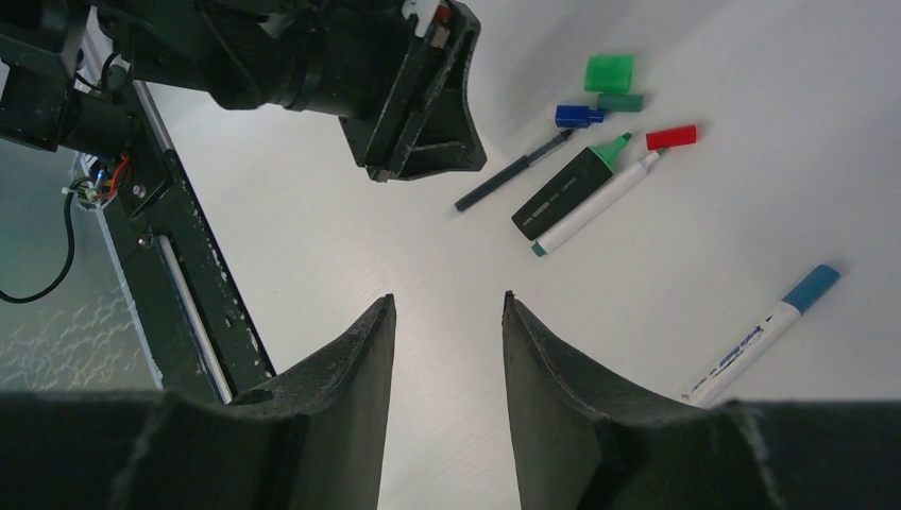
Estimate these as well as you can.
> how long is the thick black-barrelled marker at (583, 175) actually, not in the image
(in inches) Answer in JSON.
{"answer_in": 3.9}
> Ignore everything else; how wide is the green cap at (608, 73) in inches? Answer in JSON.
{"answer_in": 1.2}
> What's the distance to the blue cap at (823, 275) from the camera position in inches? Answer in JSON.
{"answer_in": 10.3}
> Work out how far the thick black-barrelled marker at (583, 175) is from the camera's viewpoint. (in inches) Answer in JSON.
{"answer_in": 12.4}
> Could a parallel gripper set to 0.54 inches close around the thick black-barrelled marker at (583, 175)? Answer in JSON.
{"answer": false}
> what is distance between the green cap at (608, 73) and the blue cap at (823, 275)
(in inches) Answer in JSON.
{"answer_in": 7.3}
